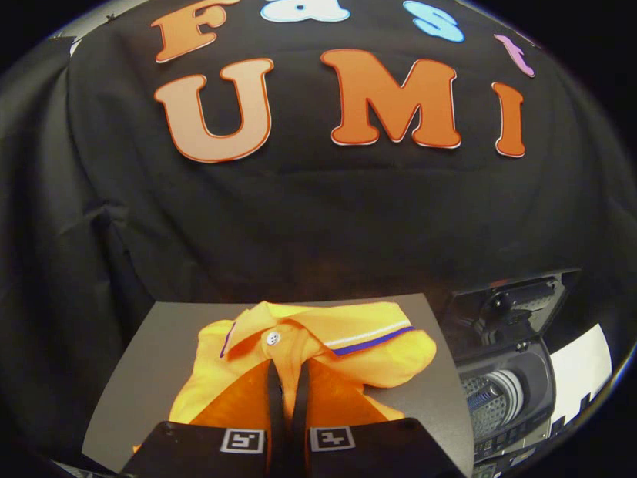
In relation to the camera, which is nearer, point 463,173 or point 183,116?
point 183,116

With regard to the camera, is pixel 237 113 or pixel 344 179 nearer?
pixel 237 113

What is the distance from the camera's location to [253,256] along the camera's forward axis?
72.3 centimetres

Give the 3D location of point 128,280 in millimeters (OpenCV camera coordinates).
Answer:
(-571, 133, 578)

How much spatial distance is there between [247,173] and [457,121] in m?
0.595

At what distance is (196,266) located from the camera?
734mm

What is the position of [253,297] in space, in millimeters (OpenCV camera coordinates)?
(-221, 232, 813)

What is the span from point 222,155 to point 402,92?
48.6 centimetres

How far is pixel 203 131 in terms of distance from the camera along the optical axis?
1.668ft

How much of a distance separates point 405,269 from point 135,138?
0.939 m

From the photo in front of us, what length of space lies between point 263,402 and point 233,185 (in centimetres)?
60.4

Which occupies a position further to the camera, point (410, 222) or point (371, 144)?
point (410, 222)

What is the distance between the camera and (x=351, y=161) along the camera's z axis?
58.2cm

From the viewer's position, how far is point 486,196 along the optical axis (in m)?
0.652

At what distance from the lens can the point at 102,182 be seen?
1.619ft

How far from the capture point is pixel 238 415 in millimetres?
71

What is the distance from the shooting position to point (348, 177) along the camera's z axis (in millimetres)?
606
